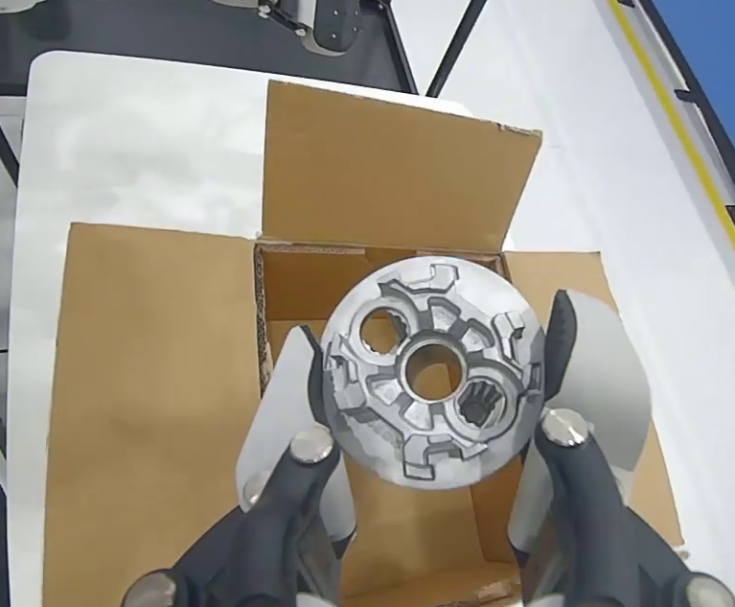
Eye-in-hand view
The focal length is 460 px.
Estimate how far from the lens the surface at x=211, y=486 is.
31 cm

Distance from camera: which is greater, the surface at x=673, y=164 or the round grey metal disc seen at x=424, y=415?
the surface at x=673, y=164

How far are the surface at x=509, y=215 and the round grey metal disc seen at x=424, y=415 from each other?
34 cm

